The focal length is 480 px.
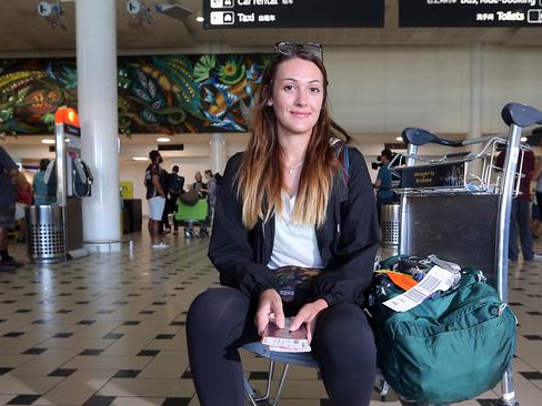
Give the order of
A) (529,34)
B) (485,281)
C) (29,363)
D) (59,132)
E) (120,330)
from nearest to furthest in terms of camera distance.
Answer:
(485,281), (29,363), (120,330), (59,132), (529,34)

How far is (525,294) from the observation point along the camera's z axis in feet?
14.2

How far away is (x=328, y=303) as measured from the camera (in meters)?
1.27

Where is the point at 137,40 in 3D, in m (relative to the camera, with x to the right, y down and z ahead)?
(-3.63, -4.44, 13.43)

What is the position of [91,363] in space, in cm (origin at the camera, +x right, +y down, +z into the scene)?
(-98, 88, 272)

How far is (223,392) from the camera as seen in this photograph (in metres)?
1.26

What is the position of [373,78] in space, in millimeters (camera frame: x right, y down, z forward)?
(3081, -3744, 14278)

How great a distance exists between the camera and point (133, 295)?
14.8 feet

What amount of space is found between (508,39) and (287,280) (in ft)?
47.2

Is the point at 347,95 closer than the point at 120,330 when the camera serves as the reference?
No

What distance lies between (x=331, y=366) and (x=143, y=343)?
2203 mm

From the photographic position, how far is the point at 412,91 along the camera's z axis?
14192mm

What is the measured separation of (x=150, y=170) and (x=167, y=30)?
18.8 ft

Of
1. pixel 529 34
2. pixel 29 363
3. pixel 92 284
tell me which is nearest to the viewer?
pixel 29 363

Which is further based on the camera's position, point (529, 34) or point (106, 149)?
point (529, 34)

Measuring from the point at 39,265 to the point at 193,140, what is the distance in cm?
1083

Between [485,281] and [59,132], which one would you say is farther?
[59,132]

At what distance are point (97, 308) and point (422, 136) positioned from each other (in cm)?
306

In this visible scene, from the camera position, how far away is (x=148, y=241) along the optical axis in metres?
9.81

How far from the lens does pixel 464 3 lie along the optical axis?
5.68m

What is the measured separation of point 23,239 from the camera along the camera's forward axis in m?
10.1

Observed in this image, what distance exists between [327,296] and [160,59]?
13.9 meters
